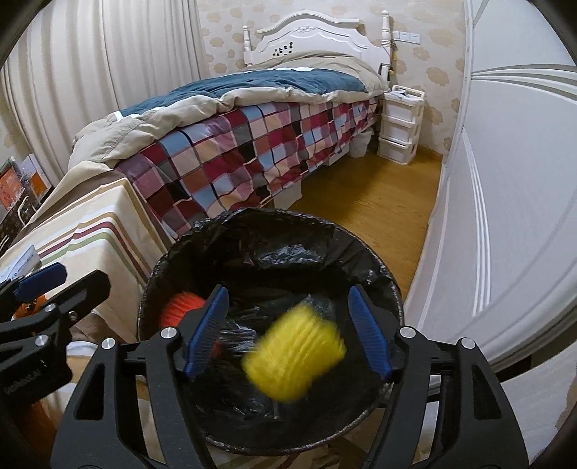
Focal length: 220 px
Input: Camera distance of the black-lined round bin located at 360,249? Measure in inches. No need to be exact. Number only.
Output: 9
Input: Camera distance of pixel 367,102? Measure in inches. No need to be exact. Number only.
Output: 48
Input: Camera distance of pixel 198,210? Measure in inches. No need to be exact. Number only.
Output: 23
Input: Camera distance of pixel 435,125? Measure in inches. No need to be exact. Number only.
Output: 55
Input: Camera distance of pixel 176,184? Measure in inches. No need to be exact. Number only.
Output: 19
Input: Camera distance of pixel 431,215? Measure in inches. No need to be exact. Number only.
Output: 40
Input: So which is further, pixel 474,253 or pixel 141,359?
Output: pixel 474,253
